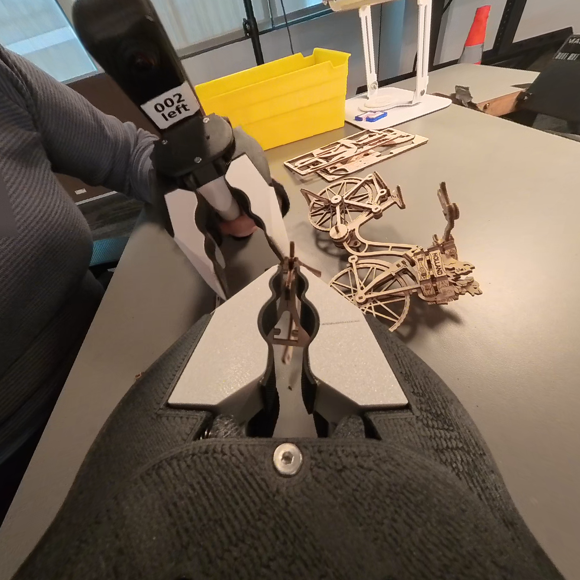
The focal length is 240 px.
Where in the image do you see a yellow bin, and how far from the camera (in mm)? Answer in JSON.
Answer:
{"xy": [276, 103], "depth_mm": 415}

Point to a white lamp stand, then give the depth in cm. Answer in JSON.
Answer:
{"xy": [398, 103], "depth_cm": 46.6}

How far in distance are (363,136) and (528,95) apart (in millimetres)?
285

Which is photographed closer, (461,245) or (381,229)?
(461,245)

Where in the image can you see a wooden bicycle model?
(392, 260)

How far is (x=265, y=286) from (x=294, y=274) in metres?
0.037

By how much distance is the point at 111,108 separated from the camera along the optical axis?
1811 millimetres

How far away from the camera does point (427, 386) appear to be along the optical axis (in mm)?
68

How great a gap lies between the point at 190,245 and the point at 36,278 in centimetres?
16.7

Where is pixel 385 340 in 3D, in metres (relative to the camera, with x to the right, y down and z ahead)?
(0.033, 0.017, 0.084)

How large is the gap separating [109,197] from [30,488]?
9.586ft

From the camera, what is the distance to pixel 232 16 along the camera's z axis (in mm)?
1920

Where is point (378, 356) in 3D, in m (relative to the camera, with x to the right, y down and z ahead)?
(0.028, 0.021, 0.078)

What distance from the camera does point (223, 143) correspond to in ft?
0.642

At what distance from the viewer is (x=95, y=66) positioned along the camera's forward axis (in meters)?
2.070

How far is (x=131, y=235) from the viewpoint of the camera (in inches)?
14.15

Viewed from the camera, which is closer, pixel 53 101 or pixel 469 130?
pixel 53 101

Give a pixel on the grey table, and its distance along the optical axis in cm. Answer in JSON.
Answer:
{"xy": [502, 219], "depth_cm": 22.7}

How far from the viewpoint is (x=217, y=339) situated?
3.33 inches

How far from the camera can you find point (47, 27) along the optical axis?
1.880 m

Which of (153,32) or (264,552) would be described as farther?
(153,32)
